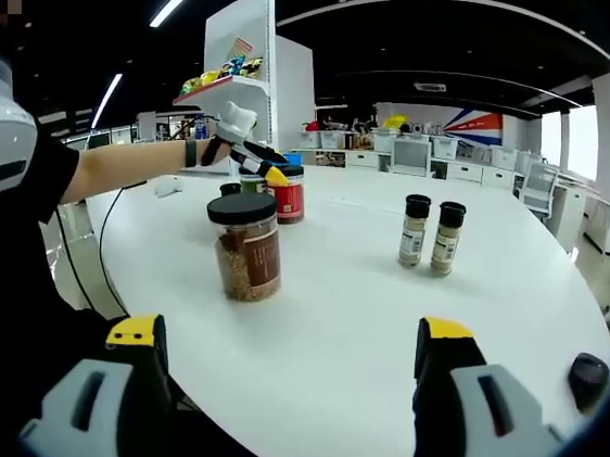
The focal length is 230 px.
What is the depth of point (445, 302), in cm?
23.4
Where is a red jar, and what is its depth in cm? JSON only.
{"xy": [288, 198], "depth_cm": 49.7}
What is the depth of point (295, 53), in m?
3.04
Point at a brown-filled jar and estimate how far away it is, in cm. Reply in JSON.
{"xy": [245, 248], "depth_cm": 25.1}
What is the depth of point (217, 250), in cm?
26.8
